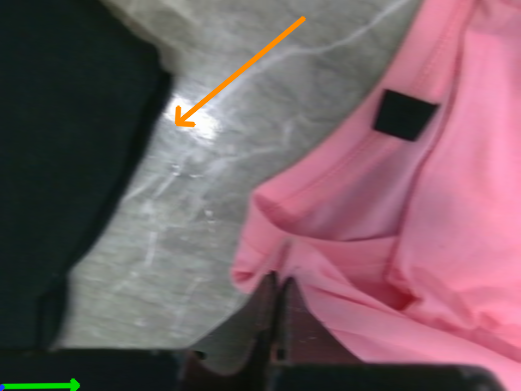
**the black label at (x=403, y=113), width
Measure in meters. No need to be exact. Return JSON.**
{"result_m": 0.02}

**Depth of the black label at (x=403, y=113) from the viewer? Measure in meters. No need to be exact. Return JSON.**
{"result_m": 0.15}

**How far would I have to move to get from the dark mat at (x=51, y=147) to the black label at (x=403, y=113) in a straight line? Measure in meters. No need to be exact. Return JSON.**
{"result_m": 0.13}

